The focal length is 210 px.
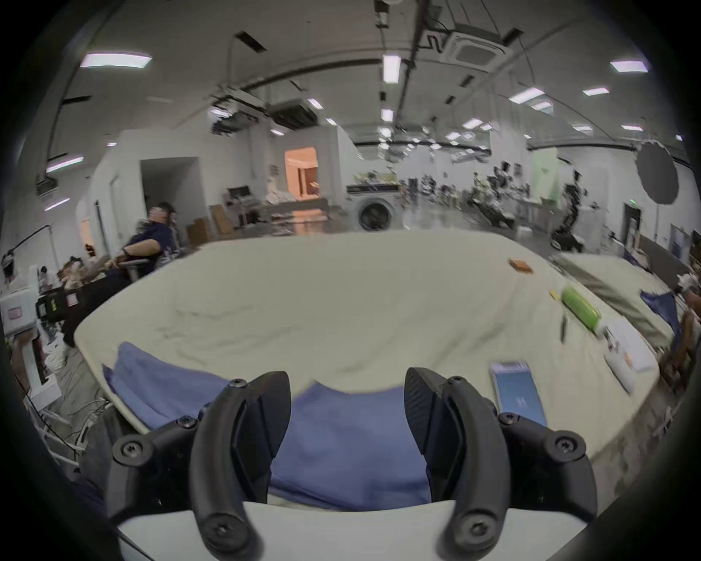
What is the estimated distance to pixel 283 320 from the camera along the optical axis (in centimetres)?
45.6

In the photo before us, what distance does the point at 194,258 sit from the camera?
39.43 inches

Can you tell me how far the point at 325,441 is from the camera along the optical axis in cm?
21.2

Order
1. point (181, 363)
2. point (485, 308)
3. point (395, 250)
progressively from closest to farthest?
1. point (181, 363)
2. point (485, 308)
3. point (395, 250)

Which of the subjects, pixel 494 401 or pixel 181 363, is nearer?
pixel 494 401

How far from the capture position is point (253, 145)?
18.089 ft

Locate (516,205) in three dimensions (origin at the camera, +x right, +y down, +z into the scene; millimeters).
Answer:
(4151, -1905, 3903)

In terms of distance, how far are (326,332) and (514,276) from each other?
628mm

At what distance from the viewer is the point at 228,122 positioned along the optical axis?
167.10 inches

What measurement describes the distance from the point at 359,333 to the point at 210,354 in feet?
1.049

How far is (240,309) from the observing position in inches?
19.81

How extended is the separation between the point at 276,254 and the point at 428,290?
26.78 inches

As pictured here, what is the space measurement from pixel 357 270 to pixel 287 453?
551 mm

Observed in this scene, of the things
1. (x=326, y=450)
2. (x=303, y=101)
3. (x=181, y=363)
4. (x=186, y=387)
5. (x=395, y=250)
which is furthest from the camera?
(x=303, y=101)

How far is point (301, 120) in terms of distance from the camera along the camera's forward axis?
5064mm

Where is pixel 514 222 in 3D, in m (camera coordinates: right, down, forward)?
(3.983, -1.406, 3.883)

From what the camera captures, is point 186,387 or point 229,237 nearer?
point 186,387

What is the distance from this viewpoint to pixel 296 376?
0.315m

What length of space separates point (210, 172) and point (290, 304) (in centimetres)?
631.8

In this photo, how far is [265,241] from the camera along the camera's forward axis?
3.793ft

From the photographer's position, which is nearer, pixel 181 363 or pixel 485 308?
pixel 181 363

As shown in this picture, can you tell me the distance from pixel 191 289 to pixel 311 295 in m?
0.489

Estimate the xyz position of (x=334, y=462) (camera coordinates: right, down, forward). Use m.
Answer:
(-0.019, 0.217, 0.186)
